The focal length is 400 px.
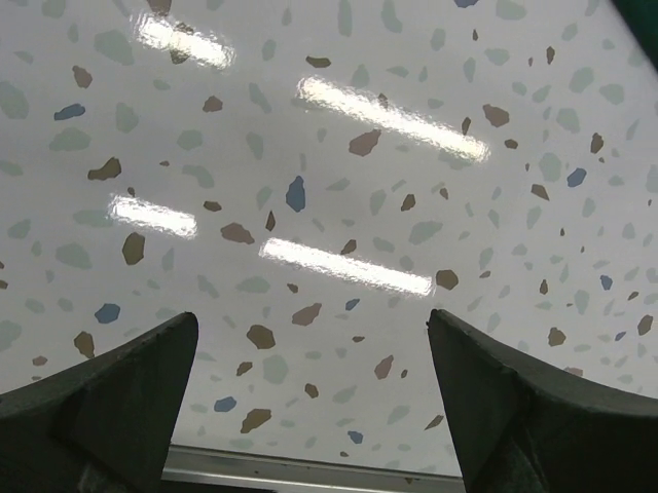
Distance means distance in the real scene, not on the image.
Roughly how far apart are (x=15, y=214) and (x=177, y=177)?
0.090 m

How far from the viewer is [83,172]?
0.221 metres

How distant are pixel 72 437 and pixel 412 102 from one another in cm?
23.3

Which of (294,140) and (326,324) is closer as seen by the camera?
(294,140)

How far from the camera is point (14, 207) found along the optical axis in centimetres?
22.0

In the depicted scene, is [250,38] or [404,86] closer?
[250,38]

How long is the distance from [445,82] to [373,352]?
0.617ft

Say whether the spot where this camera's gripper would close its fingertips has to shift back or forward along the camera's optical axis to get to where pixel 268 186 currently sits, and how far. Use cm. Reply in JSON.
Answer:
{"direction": "forward", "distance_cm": 9.5}

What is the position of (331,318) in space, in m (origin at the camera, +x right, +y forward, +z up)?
(-0.003, 0.276, -0.048)

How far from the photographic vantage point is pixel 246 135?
0.232 metres

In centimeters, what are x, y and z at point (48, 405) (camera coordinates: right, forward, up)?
(-5.1, 7.1, -2.8)

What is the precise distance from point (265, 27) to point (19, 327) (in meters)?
0.228

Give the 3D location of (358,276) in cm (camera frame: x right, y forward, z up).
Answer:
(1.5, 27.1, -1.8)

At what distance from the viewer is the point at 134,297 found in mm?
246

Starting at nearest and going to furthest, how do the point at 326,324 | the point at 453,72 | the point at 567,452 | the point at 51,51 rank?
the point at 567,452 < the point at 51,51 < the point at 453,72 < the point at 326,324

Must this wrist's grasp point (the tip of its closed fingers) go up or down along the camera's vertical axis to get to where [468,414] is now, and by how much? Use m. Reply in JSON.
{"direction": "down", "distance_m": 0.020}

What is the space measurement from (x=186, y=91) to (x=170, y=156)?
0.037m

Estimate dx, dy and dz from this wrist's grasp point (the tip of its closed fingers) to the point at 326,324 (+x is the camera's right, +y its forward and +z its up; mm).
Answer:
(2, 129, -27)

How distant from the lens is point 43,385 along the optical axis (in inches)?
3.24

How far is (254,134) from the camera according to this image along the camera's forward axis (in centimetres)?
23.3

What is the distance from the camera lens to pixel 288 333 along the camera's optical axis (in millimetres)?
273

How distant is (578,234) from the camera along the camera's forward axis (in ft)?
0.971

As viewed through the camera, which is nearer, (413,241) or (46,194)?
(46,194)

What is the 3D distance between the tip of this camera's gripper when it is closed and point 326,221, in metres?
0.116

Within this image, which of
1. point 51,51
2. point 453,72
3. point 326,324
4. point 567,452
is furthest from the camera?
point 326,324

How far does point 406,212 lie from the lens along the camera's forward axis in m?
0.265

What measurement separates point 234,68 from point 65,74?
87 millimetres
